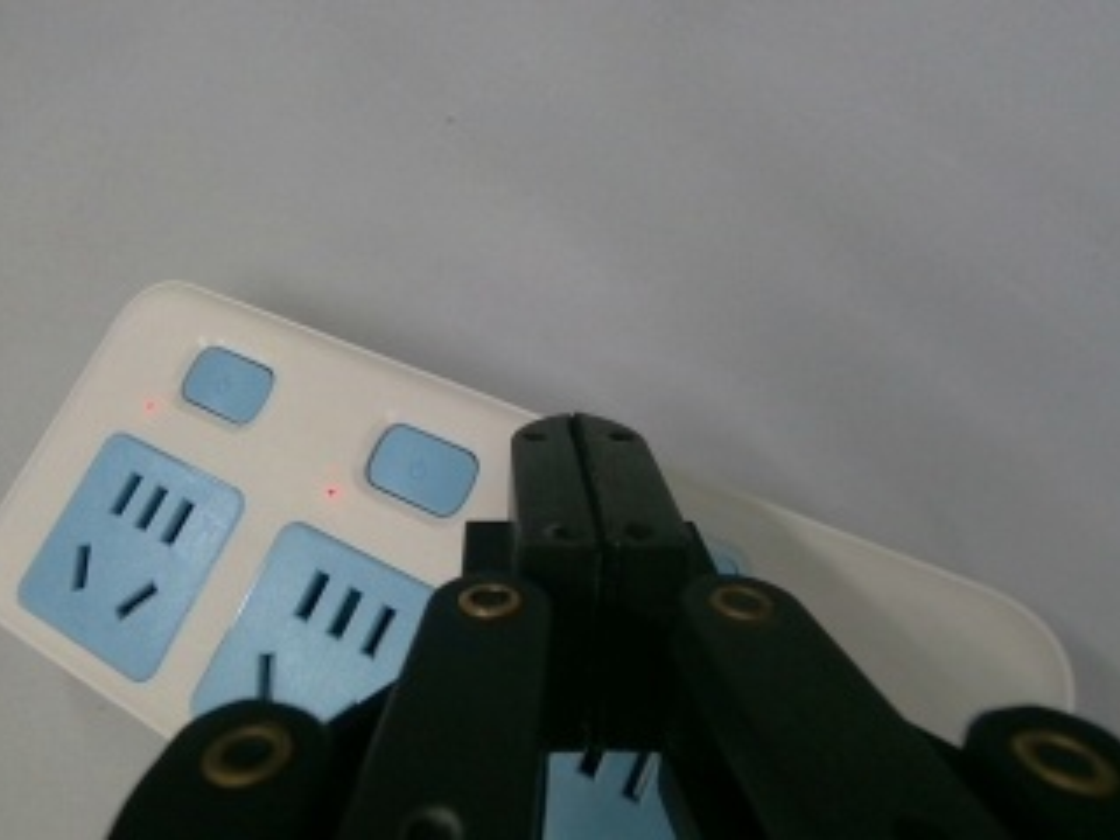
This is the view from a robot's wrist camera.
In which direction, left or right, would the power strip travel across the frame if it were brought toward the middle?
right
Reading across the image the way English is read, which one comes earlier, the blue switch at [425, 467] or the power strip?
the power strip
